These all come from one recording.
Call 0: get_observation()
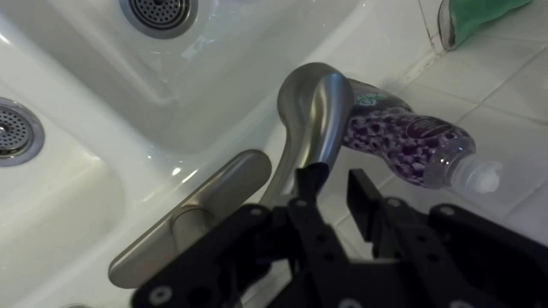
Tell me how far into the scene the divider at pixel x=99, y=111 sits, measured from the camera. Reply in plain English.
The distance between the lens and the divider at pixel x=99, y=111 is 36.8 cm.
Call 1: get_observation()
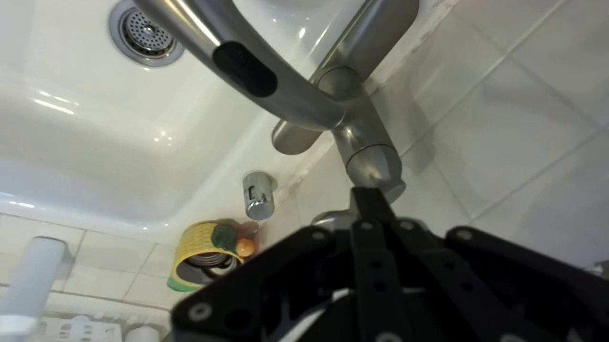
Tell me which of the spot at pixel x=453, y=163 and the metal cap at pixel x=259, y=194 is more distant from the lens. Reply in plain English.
Between the metal cap at pixel x=259, y=194 and the spot at pixel x=453, y=163, the one that lies farther from the camera is the metal cap at pixel x=259, y=194.
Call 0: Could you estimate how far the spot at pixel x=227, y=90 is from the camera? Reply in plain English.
The camera's distance to the spot at pixel x=227, y=90 comes out to 48.8 cm.
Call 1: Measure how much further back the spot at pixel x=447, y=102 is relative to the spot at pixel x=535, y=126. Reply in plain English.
The distance from the camera to the spot at pixel x=447, y=102 exceeds that to the spot at pixel x=535, y=126 by 8.1 cm.
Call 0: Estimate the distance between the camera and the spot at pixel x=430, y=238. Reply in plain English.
The camera sees the spot at pixel x=430, y=238 at a depth of 9.8 cm.
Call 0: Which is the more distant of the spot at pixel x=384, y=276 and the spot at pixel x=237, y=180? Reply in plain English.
Between the spot at pixel x=384, y=276 and the spot at pixel x=237, y=180, the one lying at greater depth is the spot at pixel x=237, y=180.
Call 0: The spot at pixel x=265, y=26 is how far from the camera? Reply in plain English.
The image puts the spot at pixel x=265, y=26 at a depth of 52.3 cm.
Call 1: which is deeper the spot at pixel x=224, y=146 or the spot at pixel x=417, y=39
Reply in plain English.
Measured from the camera, the farther of the spot at pixel x=224, y=146 and the spot at pixel x=417, y=39 is the spot at pixel x=224, y=146.
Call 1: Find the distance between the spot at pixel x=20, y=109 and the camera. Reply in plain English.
The camera's distance to the spot at pixel x=20, y=109 comes out to 57.8 cm.
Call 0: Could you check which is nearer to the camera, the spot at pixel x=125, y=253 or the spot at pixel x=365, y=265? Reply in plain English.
In the comparison between the spot at pixel x=125, y=253 and the spot at pixel x=365, y=265, the closer to the camera is the spot at pixel x=365, y=265.
